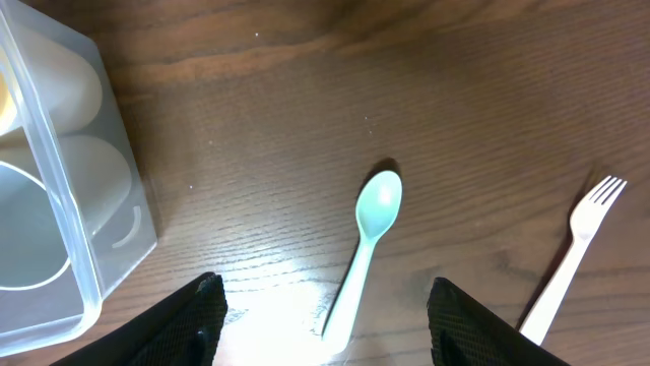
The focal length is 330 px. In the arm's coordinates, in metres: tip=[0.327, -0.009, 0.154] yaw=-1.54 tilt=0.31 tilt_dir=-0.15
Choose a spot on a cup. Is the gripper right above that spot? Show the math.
Cup: pixel (35, 260)
Spot straight below the gripper: (311, 200)
Offset right in the image ≈ -0.155 m
Offset up in the image ≈ -0.020 m
Image right, in the arm's axes = (cos(yaw), sin(yaw)) = (cos(-1.54), sin(-1.54)) = (0.031, -1.000)
Image up, in the arm's axes = (-sin(yaw), cos(yaw)) = (1.000, 0.031)
Move = offset right × image right + offset up × image up = -0.155 × (0.031, -1.000) + (-0.020) × (1.000, 0.031) = (-0.025, 0.154) m
New position = tip + move = (0.327, -0.009) + (-0.025, 0.154) = (0.302, 0.145) m
Distance to move = √((-0.025)² + 0.154²) = 0.156 m
Lined up (within 0.02 m)? 0.156 ≥ 0.02, so no
